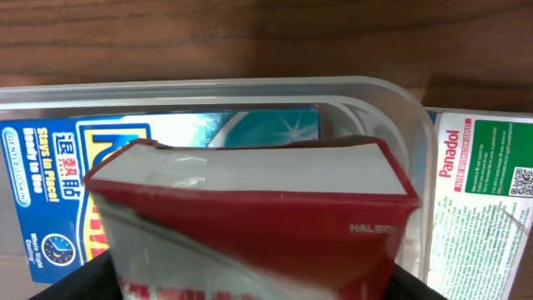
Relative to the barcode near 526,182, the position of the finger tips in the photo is lower.
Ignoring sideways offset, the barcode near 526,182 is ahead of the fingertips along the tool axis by 5 centimeters.
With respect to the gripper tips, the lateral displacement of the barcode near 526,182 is 13 centimeters right.
